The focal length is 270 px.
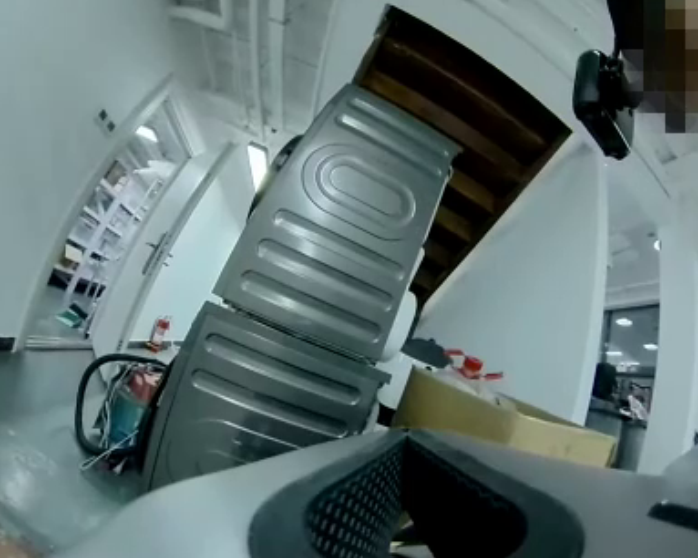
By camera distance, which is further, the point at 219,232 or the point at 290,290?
the point at 219,232

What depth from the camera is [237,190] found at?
3241 mm

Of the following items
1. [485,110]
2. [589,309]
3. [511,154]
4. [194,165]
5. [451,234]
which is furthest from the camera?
[194,165]

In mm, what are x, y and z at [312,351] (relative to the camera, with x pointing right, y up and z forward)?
(-95, -181, 689)

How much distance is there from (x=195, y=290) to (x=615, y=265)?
7.181 m

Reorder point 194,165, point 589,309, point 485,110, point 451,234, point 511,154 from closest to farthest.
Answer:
1. point 589,309
2. point 485,110
3. point 511,154
4. point 451,234
5. point 194,165

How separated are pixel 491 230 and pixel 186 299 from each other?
11.493 ft

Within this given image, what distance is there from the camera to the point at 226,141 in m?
2.153

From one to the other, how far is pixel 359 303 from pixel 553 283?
1.110 metres

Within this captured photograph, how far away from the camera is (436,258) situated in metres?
2.131

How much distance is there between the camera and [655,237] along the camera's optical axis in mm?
2879

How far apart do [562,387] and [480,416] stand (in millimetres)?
657

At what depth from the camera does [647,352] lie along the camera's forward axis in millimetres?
3222

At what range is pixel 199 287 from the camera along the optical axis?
3416 mm

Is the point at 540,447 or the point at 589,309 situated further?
the point at 589,309

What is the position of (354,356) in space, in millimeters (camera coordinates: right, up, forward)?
(11, -204, 711)

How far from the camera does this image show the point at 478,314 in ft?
5.677

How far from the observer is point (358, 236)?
78.3 centimetres

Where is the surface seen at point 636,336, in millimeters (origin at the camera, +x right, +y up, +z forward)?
(5680, -1074, 3597)

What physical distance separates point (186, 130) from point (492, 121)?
96.36 inches

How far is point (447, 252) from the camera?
2.149 metres

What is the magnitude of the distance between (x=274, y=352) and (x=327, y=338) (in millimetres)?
137

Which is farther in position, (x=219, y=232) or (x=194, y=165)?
(x=219, y=232)
